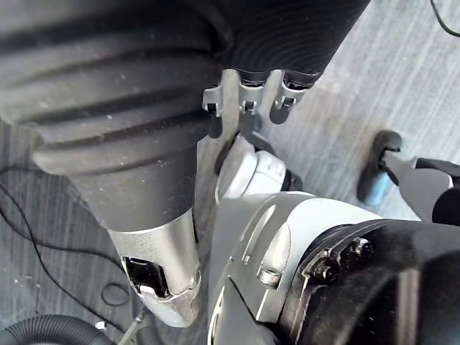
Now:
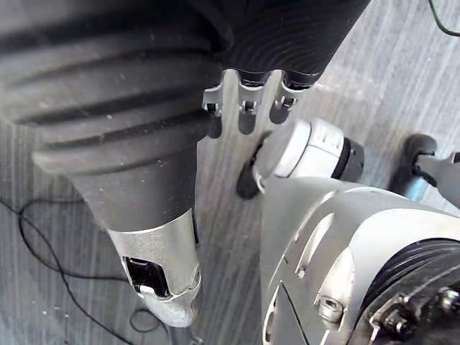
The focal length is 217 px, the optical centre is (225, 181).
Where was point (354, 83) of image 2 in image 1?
[332, 76]
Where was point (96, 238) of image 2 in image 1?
[71, 210]
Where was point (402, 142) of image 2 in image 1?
[372, 138]
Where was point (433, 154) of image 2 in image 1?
[398, 150]
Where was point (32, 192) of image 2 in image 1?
[8, 159]
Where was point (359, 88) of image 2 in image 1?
[336, 82]
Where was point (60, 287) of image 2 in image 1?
[32, 257]
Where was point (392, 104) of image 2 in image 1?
[365, 100]
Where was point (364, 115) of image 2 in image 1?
[339, 108]
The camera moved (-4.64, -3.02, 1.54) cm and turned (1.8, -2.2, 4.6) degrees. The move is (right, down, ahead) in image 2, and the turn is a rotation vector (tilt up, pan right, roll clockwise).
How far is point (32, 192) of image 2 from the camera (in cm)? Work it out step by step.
In image 1: (8, 159)
Lens distortion: small
Corrected for the turn = (8, 159) rotated by (-1.8, 2.2, -4.6) degrees = (24, 183)
Shift in y = 183 - 192 = -9 px, too small to triangulate
Estimated depth ≈ 67.5 cm
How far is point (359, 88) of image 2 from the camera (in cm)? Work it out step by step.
In image 1: (336, 82)
Lens distortion: small
Corrected for the turn = (336, 82) rotated by (-1.8, 2.2, -4.6) degrees = (337, 79)
Shift in x = 337 - 359 = -22 px
Pixels from centre = 337 - 225 = 112 px
Depth = (focal length * move right - pixels from centre * move ahead) / shift = (217 * (-4.64) - 112 * 1.54) / (-22) = (-1006.88 - 172.48) / (-22) = -1179.36 / (-22) = 53.6 cm
